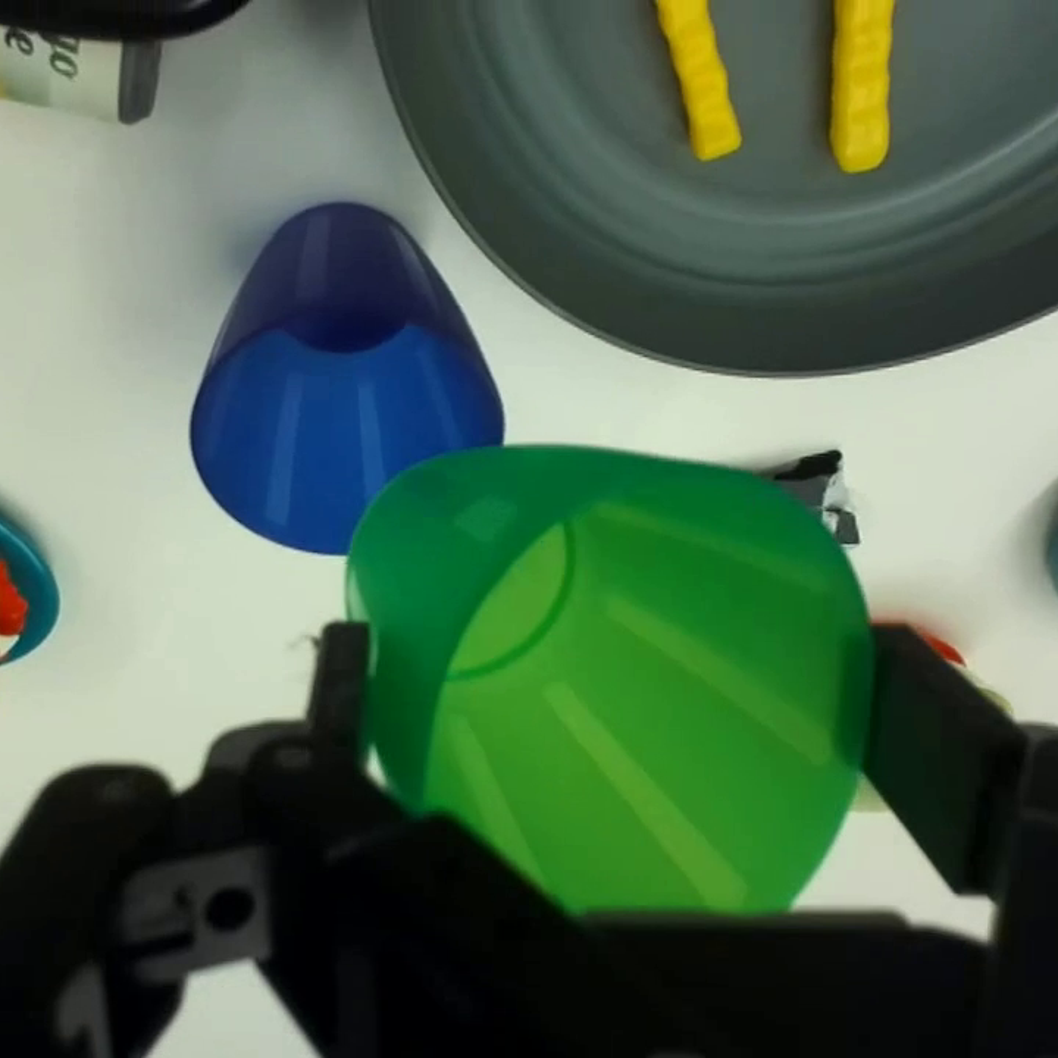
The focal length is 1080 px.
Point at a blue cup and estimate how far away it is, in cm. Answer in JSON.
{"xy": [344, 394], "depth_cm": 26.6}
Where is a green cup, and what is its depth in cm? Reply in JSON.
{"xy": [670, 788], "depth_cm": 18.5}
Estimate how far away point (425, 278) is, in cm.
27.4
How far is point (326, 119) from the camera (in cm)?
29.6
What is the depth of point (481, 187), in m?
0.284
